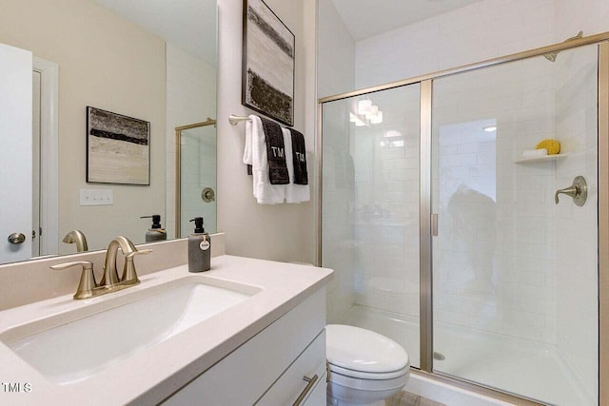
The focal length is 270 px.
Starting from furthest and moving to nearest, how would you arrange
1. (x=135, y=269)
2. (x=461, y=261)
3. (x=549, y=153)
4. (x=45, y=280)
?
(x=461, y=261) → (x=549, y=153) → (x=135, y=269) → (x=45, y=280)

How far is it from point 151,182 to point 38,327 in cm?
51

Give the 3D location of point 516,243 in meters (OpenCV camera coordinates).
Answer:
(1.52, 0.29, 1.92)

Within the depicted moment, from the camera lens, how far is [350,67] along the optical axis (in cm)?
248

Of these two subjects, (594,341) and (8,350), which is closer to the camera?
(8,350)

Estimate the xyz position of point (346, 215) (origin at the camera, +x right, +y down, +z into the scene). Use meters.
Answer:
(0.35, 0.10, 2.22)

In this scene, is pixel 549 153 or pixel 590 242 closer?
pixel 590 242

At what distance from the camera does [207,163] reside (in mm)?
1152

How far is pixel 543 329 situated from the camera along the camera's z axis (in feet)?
5.95

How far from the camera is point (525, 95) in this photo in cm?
187

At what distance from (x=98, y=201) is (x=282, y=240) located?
39.4 inches

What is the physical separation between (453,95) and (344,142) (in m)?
0.86

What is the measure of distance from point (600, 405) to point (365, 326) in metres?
1.25

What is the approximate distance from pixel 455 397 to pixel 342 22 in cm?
274

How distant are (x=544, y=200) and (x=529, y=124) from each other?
54 centimetres

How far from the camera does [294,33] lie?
1.75 m

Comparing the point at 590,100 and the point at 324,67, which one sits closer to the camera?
the point at 590,100

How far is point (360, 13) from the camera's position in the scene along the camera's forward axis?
221 cm

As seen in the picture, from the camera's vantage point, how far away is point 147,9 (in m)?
0.91

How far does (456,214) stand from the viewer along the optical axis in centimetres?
204

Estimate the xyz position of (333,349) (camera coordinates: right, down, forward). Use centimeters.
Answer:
(13, 65, 118)

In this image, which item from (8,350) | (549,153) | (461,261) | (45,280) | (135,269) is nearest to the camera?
(8,350)

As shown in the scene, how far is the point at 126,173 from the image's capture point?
2.79 ft
